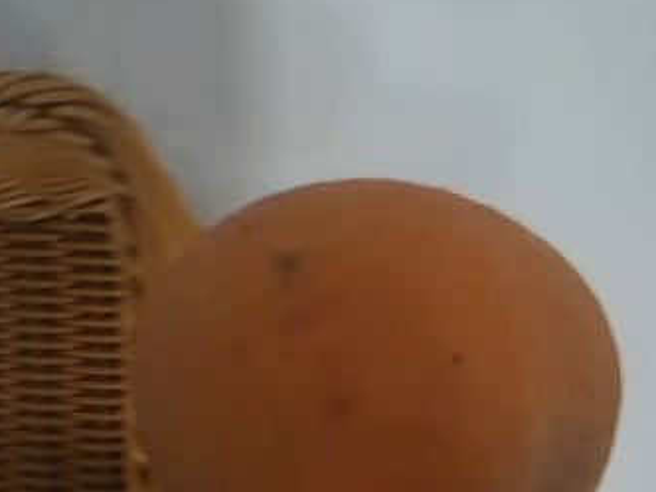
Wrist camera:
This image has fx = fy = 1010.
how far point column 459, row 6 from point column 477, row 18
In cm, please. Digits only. 0.7
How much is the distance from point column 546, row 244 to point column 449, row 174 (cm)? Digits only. 3.7
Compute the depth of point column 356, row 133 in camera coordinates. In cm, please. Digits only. 32.2
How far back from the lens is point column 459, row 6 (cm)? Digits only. 31.6
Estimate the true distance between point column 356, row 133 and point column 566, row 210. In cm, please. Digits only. 6.9
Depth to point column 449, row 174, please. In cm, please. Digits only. 31.5
